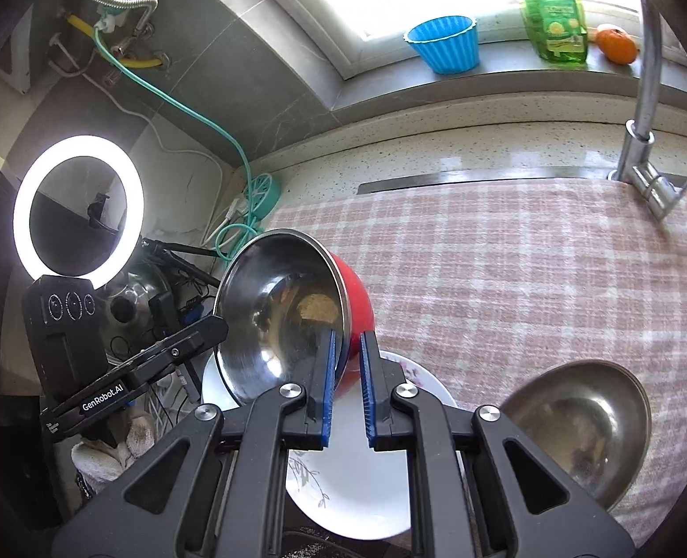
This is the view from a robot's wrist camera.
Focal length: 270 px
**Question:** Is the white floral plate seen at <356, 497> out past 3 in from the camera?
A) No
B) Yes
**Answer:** B

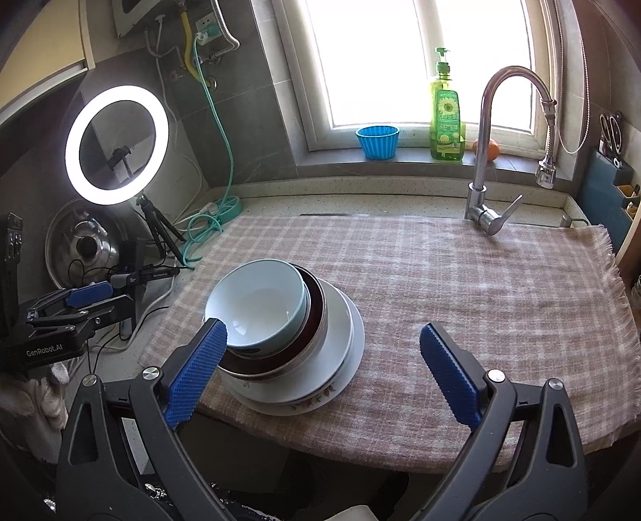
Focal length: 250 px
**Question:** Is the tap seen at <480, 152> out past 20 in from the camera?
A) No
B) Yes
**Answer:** A

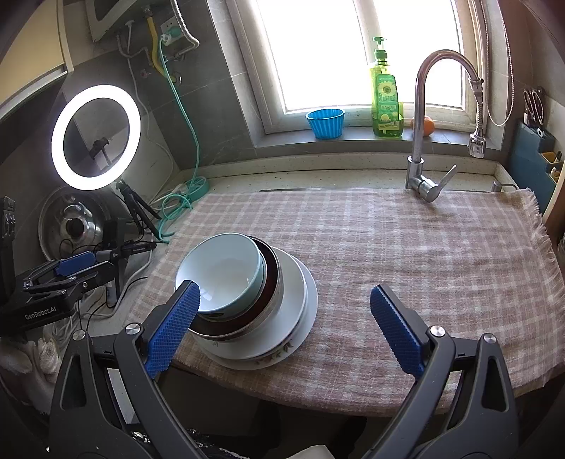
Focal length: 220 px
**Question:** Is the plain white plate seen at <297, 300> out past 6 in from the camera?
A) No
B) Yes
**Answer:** B

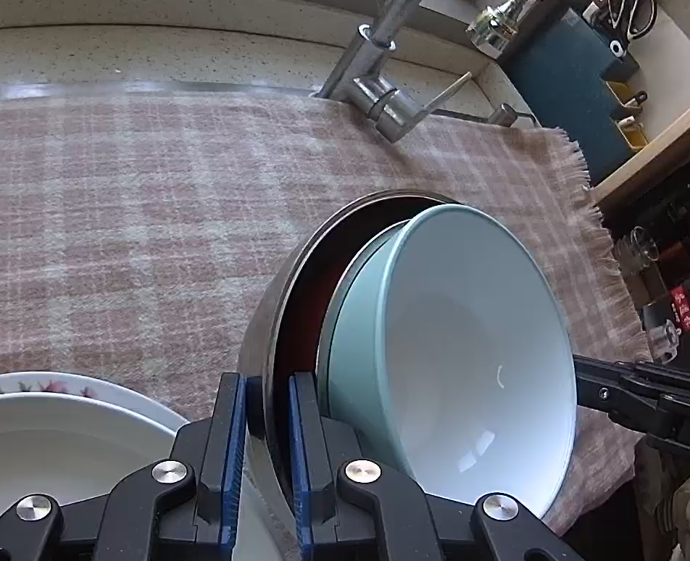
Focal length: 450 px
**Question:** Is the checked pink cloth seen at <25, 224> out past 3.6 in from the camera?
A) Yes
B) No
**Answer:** A

